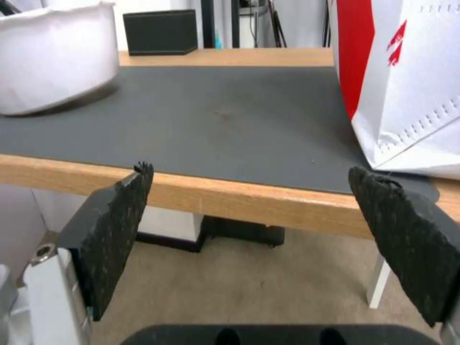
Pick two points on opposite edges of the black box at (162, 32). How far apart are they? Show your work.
True size ≈ 22.2 cm
Edges: (126, 35), (196, 31)
Size in pixels = √((196 - 126)² + (35 - 31)²) = 70 px
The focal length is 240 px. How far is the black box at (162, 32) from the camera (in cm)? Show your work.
Depth = focal length × true size / size in pixels = 240 × 22.2 / 70 = 76.1 cm
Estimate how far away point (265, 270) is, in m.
1.117
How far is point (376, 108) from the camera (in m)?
0.196
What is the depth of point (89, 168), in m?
0.250
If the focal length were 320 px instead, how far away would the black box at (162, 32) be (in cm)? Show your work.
Depth = focal length × true size / size in pixels = 320 × 22.2 / 70 = 101.5 cm
